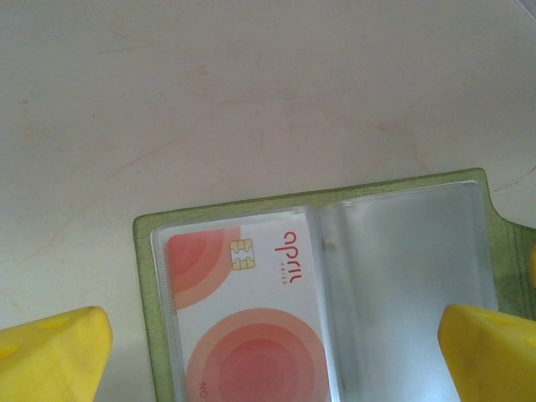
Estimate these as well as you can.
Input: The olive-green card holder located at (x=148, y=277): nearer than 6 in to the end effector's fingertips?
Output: Yes.
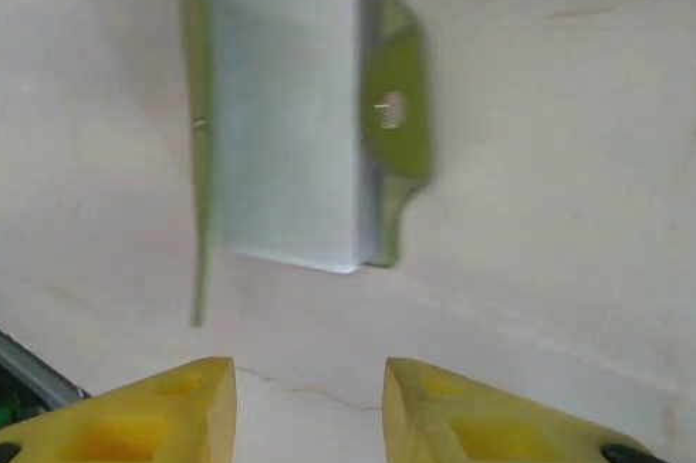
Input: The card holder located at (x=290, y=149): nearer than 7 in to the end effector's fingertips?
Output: Yes.
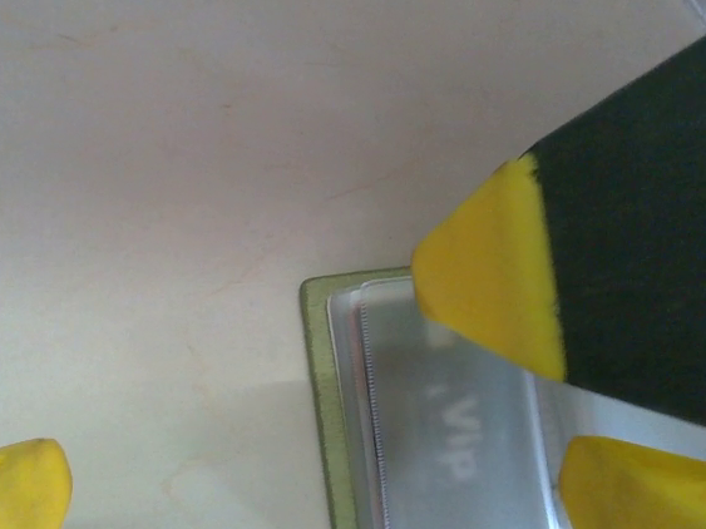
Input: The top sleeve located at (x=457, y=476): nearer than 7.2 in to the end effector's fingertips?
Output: Yes.
